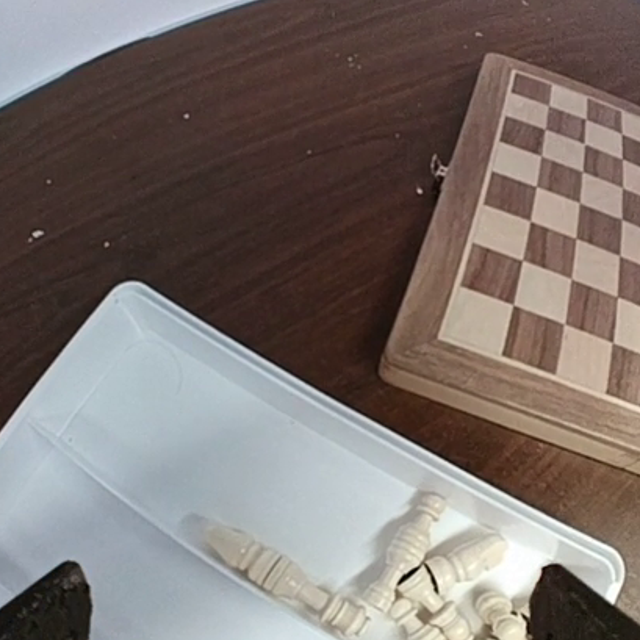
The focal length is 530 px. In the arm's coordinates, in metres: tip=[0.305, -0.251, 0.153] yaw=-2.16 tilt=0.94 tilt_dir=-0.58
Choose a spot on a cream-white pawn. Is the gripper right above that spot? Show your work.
Cream-white pawn: pixel (263, 564)
Spot straight below the gripper: (316, 601)
Offset right in the picture ≈ -0.022 m
Offset up in the picture ≈ 0.017 m
Picture right, in the arm's axes = (cos(yaw), sin(yaw)) = (cos(-2.16), sin(-2.16)) = (-0.556, -0.831)
Picture up, in the arm's axes = (-sin(yaw), cos(yaw)) = (0.831, -0.556)
Move = offset right × picture right + offset up × picture up = -0.022 × (-0.556, -0.831) + 0.017 × (0.831, -0.556) = (0.026, 0.009) m
New position = tip + move = (0.305, -0.251) + (0.026, 0.009) = (0.331, -0.242) m
Distance to move = √(0.026² + 0.009²) = 0.028 m
Lined up (within 0.02 m)? 0.028 ≥ 0.02, so no
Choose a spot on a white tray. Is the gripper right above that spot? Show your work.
White tray: pixel (158, 429)
Spot straight below the gripper: (316, 601)
Offset right in the picture ≈ -0.078 m
Offset up in the picture ≈ 0.081 m
Picture right, in the arm's axes = (cos(yaw), sin(yaw)) = (cos(-2.16), sin(-2.16)) = (-0.556, -0.831)
Picture up, in the arm's axes = (-sin(yaw), cos(yaw)) = (0.831, -0.556)
Move = offset right × picture right + offset up × picture up = -0.078 × (-0.556, -0.831) + 0.081 × (0.831, -0.556) = (0.111, 0.020) m
New position = tip + move = (0.305, -0.251) + (0.111, 0.020) = (0.416, -0.231) m
Distance to move = √(0.111² + 0.020²) = 0.113 m
Lined up (within 0.02 m)? 0.113 ≥ 0.02, so no
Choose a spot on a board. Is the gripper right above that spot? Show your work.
Board: pixel (582, 309)
Spot straight below the gripper: (316, 601)
Offset right in the picture ≈ 0.144 m
Offset up in the picture ≈ 0.138 m
Picture right, in the arm's axes = (cos(yaw), sin(yaw)) = (cos(-2.16), sin(-2.16)) = (-0.556, -0.831)
Picture up, in the arm's axes = (-sin(yaw), cos(yaw)) = (0.831, -0.556)
Move = offset right × picture right + offset up × picture up = 0.144 × (-0.556, -0.831) + 0.138 × (0.831, -0.556) = (0.035, -0.196) m
New position = tip + move = (0.305, -0.251) + (0.035, -0.196) = (0.340, -0.447) m
Distance to move = √(0.035² + (-0.196)²) = 0.199 m
Lined up (within 0.02 m)? 0.199 ≥ 0.02, so no
